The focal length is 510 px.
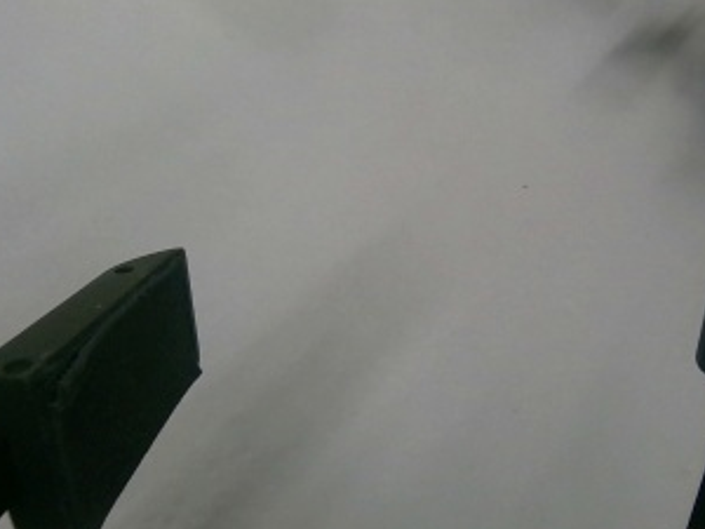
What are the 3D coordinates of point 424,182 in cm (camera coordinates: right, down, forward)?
(2.9, -3.3, 20.5)

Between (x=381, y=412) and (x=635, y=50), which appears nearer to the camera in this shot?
(x=381, y=412)

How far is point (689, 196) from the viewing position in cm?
24.1

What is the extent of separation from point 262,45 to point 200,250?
10.0 centimetres

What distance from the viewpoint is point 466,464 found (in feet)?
0.52

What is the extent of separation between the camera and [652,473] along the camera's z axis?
0.17 metres

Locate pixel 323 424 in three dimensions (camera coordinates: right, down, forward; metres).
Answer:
(-0.009, 0.048, 0.155)

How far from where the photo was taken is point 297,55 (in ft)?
0.72

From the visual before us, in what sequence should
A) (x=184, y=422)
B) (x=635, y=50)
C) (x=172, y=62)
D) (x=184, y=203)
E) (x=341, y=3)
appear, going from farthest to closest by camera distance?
(x=635, y=50)
(x=341, y=3)
(x=172, y=62)
(x=184, y=203)
(x=184, y=422)

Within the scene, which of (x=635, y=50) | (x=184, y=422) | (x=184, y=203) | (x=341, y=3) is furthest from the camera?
(x=635, y=50)

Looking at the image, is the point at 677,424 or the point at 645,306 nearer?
the point at 677,424

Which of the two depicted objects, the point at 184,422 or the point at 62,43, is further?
the point at 62,43

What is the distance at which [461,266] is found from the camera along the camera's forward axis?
0.628 feet

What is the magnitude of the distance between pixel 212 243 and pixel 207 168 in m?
0.03

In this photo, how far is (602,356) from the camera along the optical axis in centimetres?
18.9

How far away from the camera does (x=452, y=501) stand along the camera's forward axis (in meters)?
0.15

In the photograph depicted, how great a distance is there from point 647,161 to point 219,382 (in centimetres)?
22.7

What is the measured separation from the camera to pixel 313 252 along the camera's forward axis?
0.18 m

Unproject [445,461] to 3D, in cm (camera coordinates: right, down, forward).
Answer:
(2.9, 6.2, 15.8)

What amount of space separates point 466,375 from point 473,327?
1.8cm

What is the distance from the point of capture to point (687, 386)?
19.2 centimetres

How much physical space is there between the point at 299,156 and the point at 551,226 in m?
0.11

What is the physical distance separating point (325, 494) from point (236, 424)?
0.03 m
